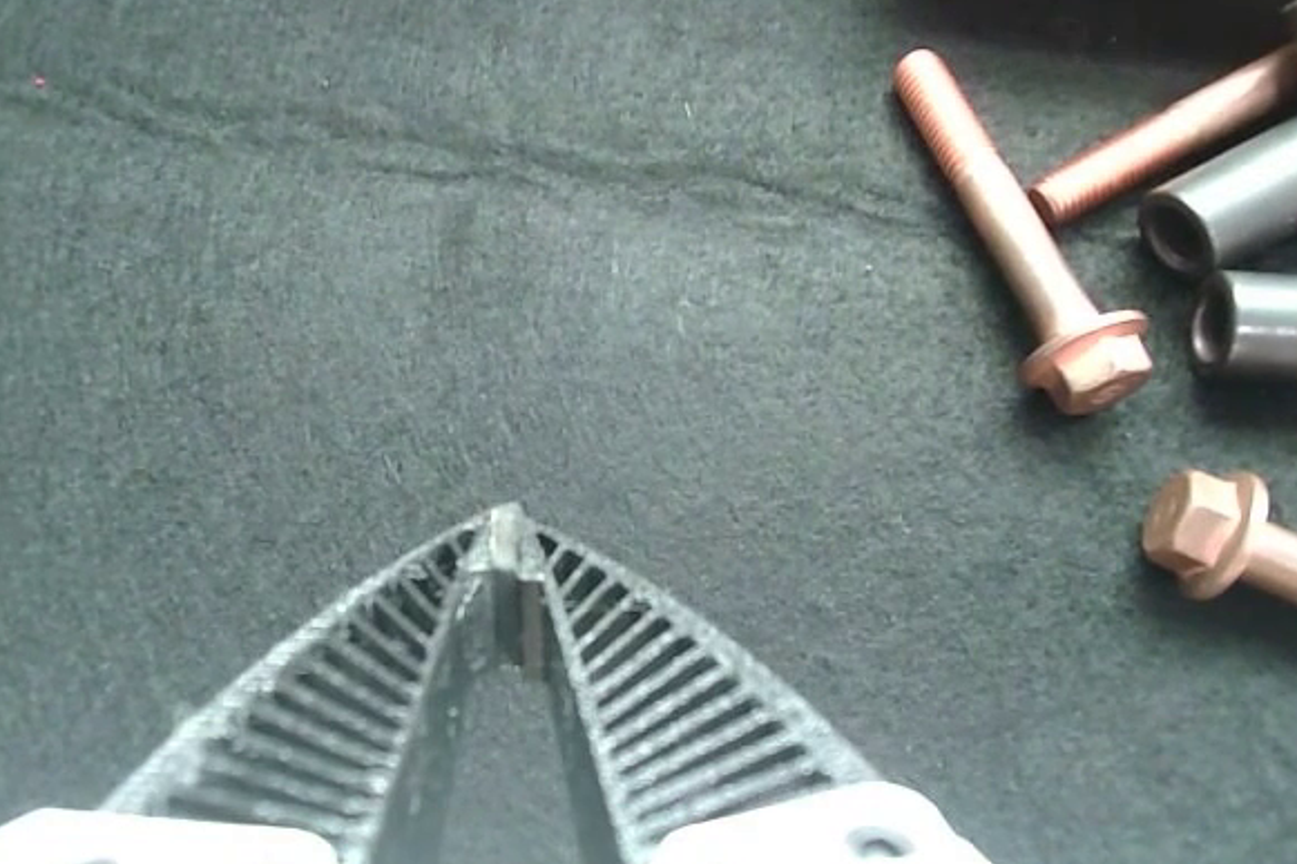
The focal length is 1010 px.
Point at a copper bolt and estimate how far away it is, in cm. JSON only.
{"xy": [1208, 534], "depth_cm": 13.9}
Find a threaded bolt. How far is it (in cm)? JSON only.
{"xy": [1269, 83], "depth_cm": 16.8}
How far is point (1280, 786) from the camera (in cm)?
13.9
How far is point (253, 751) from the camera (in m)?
0.084
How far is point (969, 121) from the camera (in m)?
0.173
